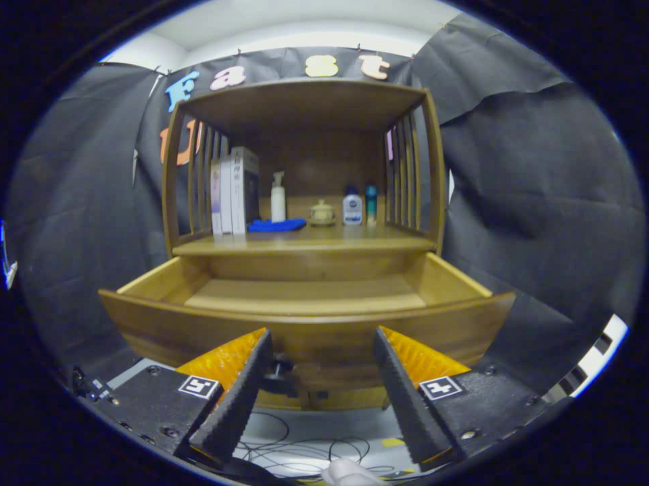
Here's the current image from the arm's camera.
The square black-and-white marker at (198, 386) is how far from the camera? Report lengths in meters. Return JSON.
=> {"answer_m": 0.057}
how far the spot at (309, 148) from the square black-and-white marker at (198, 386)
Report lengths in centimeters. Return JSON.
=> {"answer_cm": 73.0}
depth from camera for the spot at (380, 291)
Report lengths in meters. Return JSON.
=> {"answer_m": 0.438}
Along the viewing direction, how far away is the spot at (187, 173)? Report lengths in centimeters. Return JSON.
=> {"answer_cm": 85.8}
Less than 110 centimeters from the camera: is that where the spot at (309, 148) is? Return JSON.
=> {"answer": true}
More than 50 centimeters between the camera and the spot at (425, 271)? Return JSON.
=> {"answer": false}
